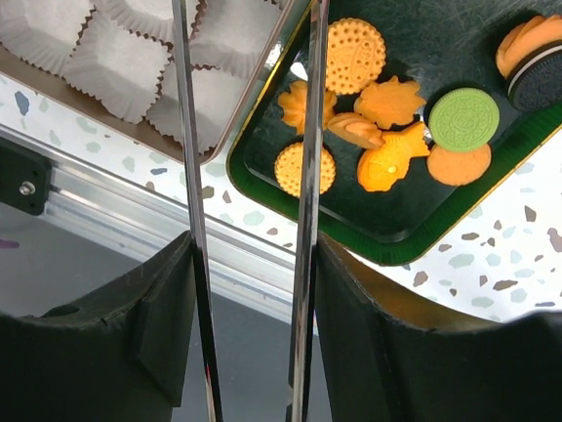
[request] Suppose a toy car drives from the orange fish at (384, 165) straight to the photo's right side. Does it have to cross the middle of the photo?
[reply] No
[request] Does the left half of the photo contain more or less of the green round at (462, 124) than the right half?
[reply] Less
